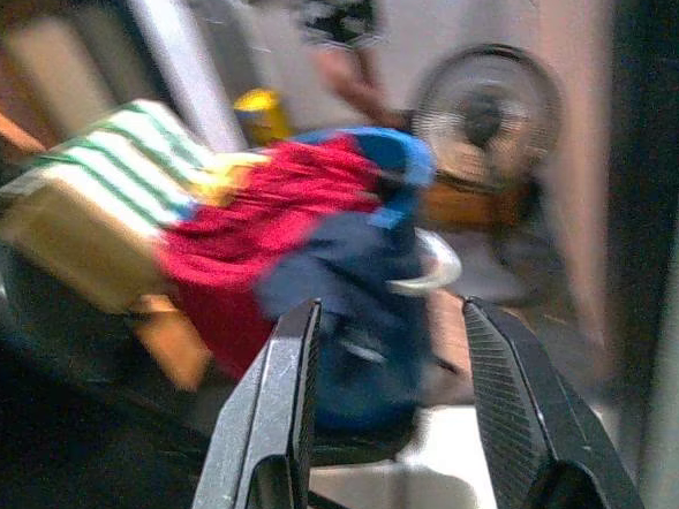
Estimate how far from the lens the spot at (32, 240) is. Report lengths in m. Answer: From where the picture was taken, the spot at (32, 240) is about 0.512 m away.
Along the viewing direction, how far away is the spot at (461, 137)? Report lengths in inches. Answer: Seen from the camera, the spot at (461, 137) lies at a depth of 39.7 in.
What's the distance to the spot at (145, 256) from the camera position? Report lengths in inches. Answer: Along the camera's viewing axis, the spot at (145, 256) is 20.2 in out.
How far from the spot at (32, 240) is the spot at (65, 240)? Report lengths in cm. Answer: Going straight from the spot at (65, 240) to the spot at (32, 240) covers 3.8 cm.
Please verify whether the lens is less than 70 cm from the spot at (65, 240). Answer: Yes
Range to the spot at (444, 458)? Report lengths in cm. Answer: In camera coordinates, the spot at (444, 458) has a depth of 86.7 cm.
